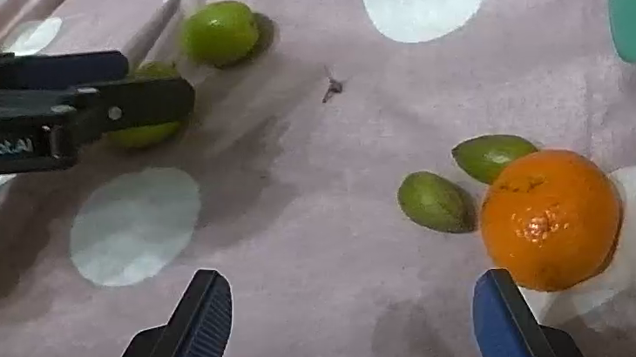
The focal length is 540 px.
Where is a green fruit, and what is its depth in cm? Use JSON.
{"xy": [481, 157], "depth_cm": 19.5}
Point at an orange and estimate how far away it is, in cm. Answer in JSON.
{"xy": [549, 216], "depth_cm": 14.2}
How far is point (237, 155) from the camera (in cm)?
25.2
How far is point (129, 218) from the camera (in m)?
0.240
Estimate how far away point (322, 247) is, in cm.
20.2
